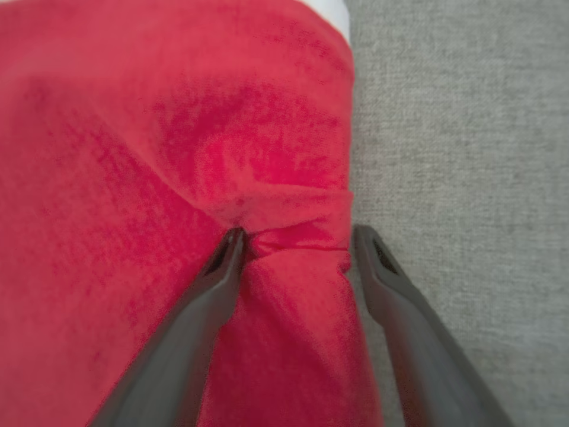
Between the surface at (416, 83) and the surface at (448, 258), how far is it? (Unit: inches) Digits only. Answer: 2.3
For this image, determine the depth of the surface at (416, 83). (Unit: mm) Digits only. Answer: 96
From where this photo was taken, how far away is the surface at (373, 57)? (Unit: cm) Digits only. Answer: 9.9
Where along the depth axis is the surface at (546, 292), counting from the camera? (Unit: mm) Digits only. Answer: 84
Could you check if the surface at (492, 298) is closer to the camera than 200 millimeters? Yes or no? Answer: yes
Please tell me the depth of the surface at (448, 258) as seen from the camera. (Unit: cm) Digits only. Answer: 8.9
